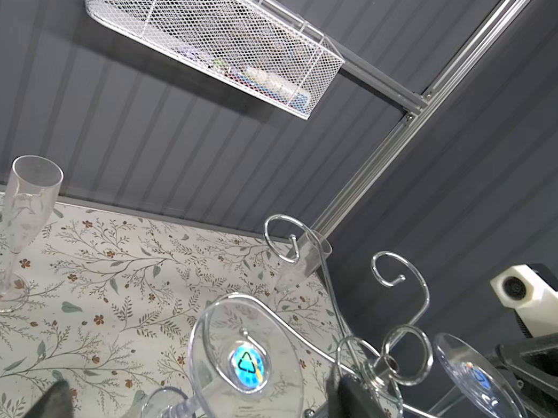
[request] Let me know the depth of the point at (501, 78).
[reply] 853 mm.
[request] Let me know the depth of the point at (193, 369).
[reply] 186 mm.
[request] Let me know the depth of the point at (279, 193).
[reply] 948 mm.
[request] Let me know the depth of the point at (250, 334).
[reply] 212 mm.
[request] Let me know the depth of the point at (494, 386).
[reply] 318 mm.
